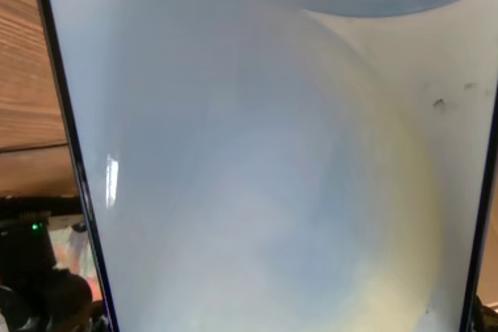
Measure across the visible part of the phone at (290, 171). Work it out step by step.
Physical size ≈ 7.4 cm
Edges: (75, 171), (493, 171)
Apparent size = 493 − 75 = 418 px
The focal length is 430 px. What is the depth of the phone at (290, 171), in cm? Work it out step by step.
Depth = focal length × physical size / apparent size = 430 × 7.4 / 418 = 7.6 cm
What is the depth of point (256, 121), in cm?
7.2
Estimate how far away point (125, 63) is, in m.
0.07
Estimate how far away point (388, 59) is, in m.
0.07
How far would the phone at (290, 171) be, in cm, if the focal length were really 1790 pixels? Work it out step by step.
Depth = focal length × physical size / apparent size = 1790 × 7.4 / 418 = 31.7 cm
